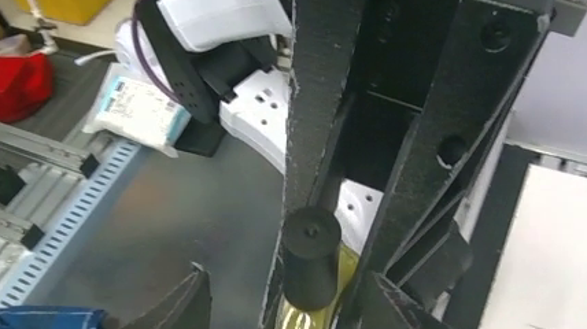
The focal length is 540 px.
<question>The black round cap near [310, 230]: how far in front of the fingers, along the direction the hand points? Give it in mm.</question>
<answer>6 mm</answer>
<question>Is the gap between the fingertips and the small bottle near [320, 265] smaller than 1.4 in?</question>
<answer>yes</answer>
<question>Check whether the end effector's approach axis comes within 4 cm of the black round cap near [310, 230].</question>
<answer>yes</answer>
